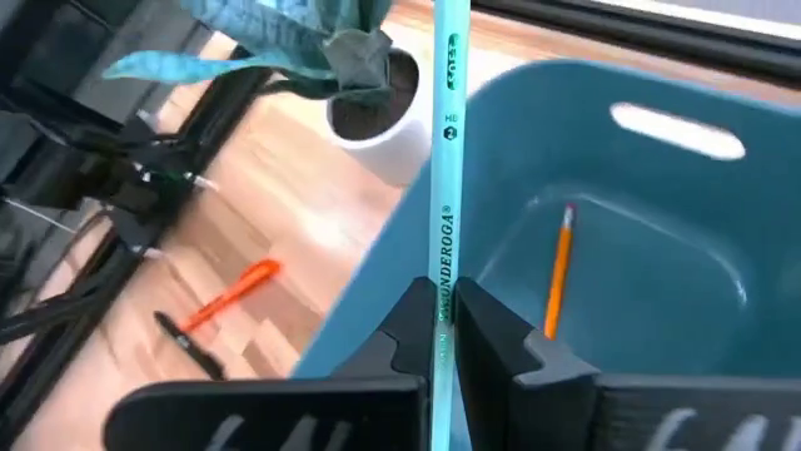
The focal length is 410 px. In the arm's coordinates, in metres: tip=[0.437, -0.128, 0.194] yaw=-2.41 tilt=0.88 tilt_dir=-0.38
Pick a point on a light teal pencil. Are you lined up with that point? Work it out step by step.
Light teal pencil: pixel (447, 149)
Spot straight below the gripper: (564, 356)
Error right in the image ≈ 0.011 m, after correcting for the viewing angle (in raw pixels, the point is left of the landing spot)
Error up in the image ≈ 0.028 m
Image right, in the arm's axes = (cos(yaw), sin(yaw)) = (cos(-2.41), sin(-2.41)) = (-0.744, -0.668)
Image up, in the arm's axes = (-sin(yaw), cos(yaw)) = (0.668, -0.744)
Move = error right × image right + error up × image up = 0.011 × (-0.744, -0.668) + 0.028 × (0.668, -0.744) = (0.011, -0.028) m
Goal = tip + move = (0.437, -0.128) + (0.011, -0.028) = (0.448, -0.156) m
Distance to move = √(0.011² + (-0.028)²) = 0.030 m
Lined up (within 0.02 m)? 0.030 ≥ 0.02, so no
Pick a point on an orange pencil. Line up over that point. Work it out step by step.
Orange pencil: pixel (558, 271)
Spot straight below the gripper: (564, 356)
Error right in the image ≈ 0.004 m
Error up in the image ≈ 0.057 m
Image right, in the arm's axes = (cos(yaw), sin(yaw)) = (cos(-2.41), sin(-2.41)) = (-0.744, -0.668)
Image up, in the arm's axes = (-sin(yaw), cos(yaw)) = (0.668, -0.744)
Move = error right × image right + error up × image up = 0.004 × (-0.744, -0.668) + 0.057 × (0.668, -0.744) = (0.035, -0.045) m
Goal = tip + move = (0.437, -0.128) + (0.035, -0.045) = (0.472, -0.173) m
Distance to move = √(0.035² + (-0.045)²) = 0.057 m
Lined up to begin with (within 0.02 m)? 0.057 ≥ 0.02, so no
